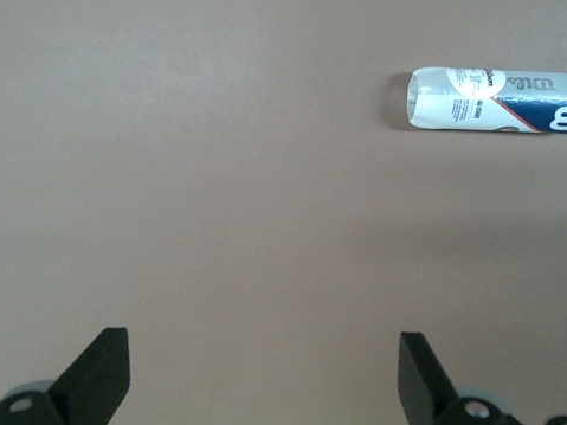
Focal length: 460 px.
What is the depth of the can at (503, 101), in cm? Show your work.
Physical size ≈ 7.2 cm
Edges: (503, 130), (505, 70)
Size in the image = √((505 − 503)² + (130 − 70)²) = 60 px
Distance = focal length × physical size ÷ size in the image = 460 × 7.2 ÷ 60 = 55.2 cm
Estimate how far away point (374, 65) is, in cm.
60.7
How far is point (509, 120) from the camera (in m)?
0.544
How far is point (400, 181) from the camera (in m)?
0.630
